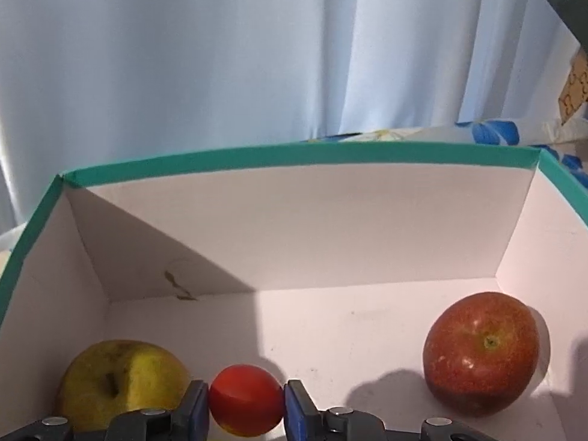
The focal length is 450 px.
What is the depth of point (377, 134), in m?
0.43
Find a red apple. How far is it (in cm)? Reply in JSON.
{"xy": [482, 360], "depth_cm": 19.5}
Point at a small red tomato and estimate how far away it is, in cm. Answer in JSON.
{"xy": [245, 398], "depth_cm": 13.0}
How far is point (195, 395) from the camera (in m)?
0.12
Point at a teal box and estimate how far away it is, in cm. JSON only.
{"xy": [302, 157], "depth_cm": 22.4}
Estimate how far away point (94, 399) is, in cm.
18.6
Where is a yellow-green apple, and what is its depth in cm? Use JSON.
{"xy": [116, 378], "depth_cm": 19.1}
